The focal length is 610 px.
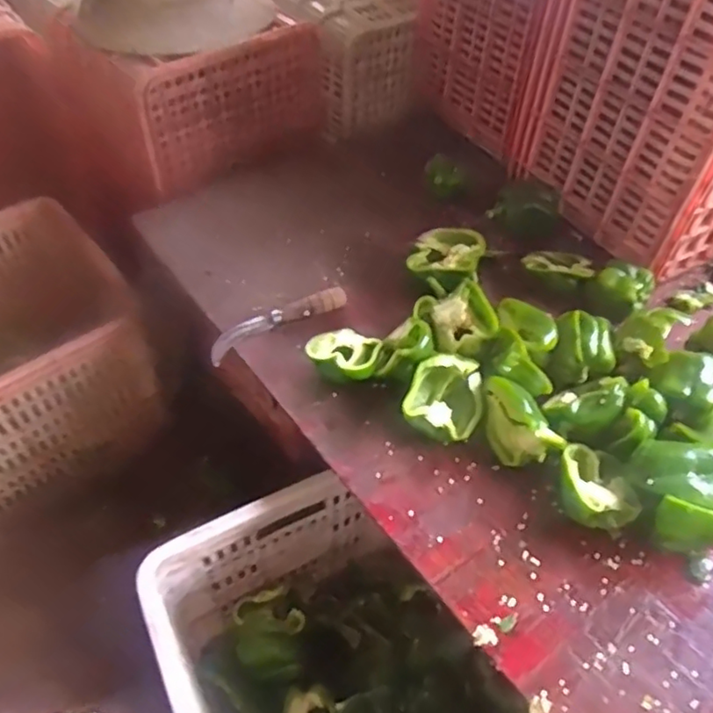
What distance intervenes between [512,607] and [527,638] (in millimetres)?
28

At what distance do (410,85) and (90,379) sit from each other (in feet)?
3.026

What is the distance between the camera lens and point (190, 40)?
3.913 ft

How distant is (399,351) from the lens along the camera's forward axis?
708 millimetres

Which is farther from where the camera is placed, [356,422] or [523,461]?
[356,422]

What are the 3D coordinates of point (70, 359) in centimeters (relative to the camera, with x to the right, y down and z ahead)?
(-49.2, 0.5, 104.0)

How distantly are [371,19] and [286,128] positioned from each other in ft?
0.934

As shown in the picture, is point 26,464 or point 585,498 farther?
point 26,464

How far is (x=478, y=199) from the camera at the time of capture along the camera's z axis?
1.079 m

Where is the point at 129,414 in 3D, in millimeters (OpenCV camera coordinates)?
(-459, 118, 1225)

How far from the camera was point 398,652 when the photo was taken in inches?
29.93

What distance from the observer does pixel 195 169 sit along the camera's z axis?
136.7 cm

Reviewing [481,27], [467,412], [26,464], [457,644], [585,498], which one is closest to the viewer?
[585,498]

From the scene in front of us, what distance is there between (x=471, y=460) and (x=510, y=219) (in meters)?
0.468

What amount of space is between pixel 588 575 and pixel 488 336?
27.9 cm

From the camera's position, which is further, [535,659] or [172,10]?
[172,10]

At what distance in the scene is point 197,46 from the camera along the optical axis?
118.1cm

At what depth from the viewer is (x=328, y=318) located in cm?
82.5

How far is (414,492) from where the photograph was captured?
63.7 cm

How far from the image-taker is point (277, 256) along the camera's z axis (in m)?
1.022

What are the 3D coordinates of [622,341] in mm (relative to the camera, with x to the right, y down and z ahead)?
(316, -18, 730)

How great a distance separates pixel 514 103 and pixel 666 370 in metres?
0.542

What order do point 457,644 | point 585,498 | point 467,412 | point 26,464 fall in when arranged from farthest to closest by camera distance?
1. point 26,464
2. point 457,644
3. point 467,412
4. point 585,498
